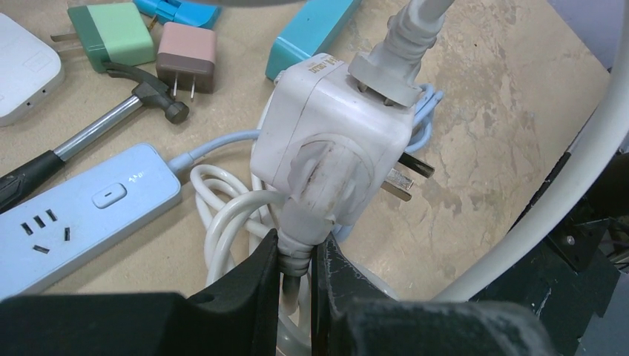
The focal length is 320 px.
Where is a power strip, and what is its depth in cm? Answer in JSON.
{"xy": [61, 228], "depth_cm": 18.1}
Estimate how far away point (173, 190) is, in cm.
20.5
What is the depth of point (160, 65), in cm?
23.0
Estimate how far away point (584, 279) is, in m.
0.327
